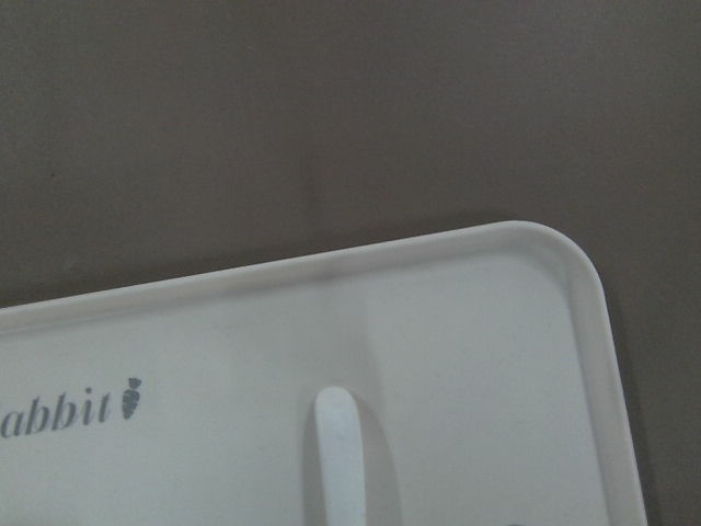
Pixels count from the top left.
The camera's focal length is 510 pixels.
how far away is the point at column 90, row 94 from the camera in this shot
Measure in cm.
About 22 centimeters.
How far is the point at column 576, row 354 from where the picture was taken? Measure in cm.
About 21 centimeters.
Estimate depth: the point at column 370, row 322. Measure in cm.
About 21 centimeters.
Give me the depth of the point at column 397, row 170. Measure in cm.
About 22 centimeters.
depth of the point at column 569, row 139
Measure in cm.
About 22 centimeters.
Depth reading at the point at column 553, row 364? Measure in cm.
About 21 centimeters.
Compute the depth of the point at column 640, row 482 in camera coordinates. Measure in cm.
About 21 centimeters.
